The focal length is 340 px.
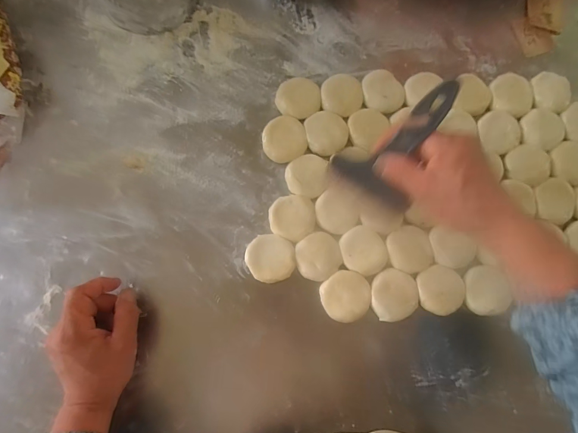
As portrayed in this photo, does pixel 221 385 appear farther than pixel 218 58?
No

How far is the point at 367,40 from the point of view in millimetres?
492

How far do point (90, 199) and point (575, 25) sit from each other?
724 millimetres

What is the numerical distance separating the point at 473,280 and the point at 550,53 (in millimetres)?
358

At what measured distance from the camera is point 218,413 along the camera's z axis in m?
0.38

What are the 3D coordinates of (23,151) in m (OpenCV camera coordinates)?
(-0.338, -0.081, 0.433)

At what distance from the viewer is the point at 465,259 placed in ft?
1.36

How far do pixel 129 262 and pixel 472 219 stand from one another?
38.2cm

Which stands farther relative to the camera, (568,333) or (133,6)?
(133,6)

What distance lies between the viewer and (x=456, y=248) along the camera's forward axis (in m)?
0.41

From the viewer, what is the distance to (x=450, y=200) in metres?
0.29

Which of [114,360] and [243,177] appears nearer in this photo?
[114,360]

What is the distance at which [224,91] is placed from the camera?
0.46 meters

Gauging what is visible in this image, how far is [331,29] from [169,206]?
13.27 inches

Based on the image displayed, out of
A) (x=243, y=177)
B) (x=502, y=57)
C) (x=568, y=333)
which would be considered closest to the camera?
(x=568, y=333)

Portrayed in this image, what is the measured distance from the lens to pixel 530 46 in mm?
497

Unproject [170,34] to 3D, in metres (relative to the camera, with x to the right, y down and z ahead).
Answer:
(-0.162, -0.247, 0.470)

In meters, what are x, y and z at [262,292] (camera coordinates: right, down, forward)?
(-0.033, 0.095, 0.416)

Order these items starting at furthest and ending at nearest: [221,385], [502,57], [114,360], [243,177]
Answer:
1. [502,57]
2. [243,177]
3. [221,385]
4. [114,360]

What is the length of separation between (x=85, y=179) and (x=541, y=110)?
23.91 inches

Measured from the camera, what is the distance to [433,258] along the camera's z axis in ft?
1.38

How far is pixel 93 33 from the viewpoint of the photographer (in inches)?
18.21

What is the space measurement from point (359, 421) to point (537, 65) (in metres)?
0.55
